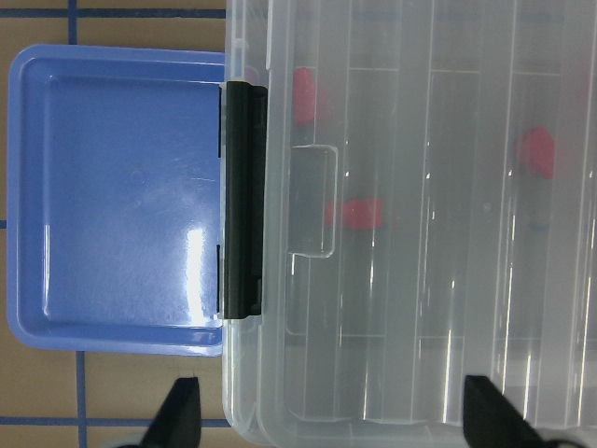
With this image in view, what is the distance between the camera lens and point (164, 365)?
506mm

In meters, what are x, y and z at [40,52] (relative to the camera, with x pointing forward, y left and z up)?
(0.461, 0.281, 0.183)

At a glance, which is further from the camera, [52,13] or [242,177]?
[52,13]

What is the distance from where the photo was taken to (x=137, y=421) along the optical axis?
20.15 inches

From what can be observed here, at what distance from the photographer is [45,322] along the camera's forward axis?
0.495m

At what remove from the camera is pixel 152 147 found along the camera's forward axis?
488 mm

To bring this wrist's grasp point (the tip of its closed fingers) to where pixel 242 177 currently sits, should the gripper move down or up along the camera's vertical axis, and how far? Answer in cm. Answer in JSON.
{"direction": "up", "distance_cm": 9.2}

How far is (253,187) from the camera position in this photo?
324 millimetres

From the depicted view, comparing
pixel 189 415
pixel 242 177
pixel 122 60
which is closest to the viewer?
pixel 189 415

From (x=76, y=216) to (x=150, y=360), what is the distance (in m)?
0.188

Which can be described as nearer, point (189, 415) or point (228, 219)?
point (189, 415)

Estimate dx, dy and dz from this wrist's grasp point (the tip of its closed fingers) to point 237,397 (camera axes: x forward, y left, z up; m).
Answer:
(0.173, 0.062, -0.076)

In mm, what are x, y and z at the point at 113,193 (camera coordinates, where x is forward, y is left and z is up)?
(491, 215, 34)

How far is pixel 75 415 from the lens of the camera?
51.1 cm

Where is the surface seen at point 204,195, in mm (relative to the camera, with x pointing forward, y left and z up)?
(492, 111, 32)

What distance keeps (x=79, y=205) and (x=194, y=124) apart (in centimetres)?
16.1

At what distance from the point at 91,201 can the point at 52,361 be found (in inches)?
7.71

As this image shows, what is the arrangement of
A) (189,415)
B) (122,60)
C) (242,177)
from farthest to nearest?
1. (122,60)
2. (242,177)
3. (189,415)

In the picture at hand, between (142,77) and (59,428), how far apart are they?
0.425 meters

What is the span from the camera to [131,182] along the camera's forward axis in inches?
19.31

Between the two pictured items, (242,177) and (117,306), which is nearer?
(242,177)

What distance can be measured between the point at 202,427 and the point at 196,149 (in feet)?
1.073

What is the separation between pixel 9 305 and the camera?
0.476 meters

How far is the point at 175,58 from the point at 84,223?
21.2cm

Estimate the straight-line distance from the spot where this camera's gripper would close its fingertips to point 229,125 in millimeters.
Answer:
214

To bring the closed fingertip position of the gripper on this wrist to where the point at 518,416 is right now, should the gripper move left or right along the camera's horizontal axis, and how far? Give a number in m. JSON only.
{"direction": "right", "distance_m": 0.047}

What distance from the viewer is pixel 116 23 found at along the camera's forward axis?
1.586ft
